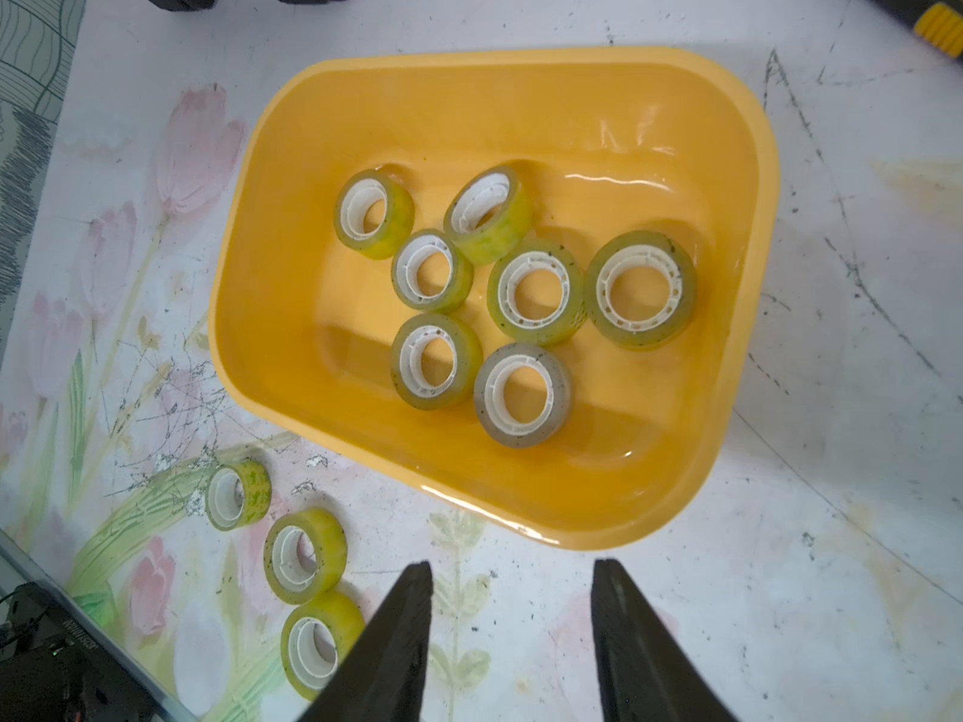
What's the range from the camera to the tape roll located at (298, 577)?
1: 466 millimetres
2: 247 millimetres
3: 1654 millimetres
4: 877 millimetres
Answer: 2
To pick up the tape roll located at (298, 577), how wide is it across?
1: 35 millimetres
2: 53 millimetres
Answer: 2
